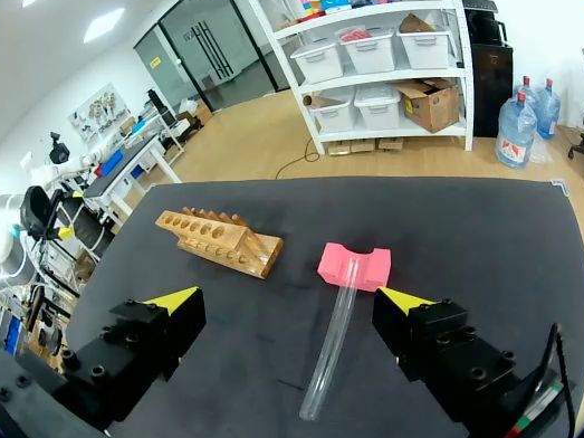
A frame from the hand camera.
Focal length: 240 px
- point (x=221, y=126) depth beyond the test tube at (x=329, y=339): 299.9 cm
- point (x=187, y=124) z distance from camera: 342.6 cm
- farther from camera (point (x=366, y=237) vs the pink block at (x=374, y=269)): point (x=366, y=237)
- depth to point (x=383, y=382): 19.5 cm
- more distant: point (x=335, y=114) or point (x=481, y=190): point (x=335, y=114)
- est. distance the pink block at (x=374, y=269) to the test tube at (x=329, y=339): 9.5 cm
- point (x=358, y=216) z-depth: 35.1 cm
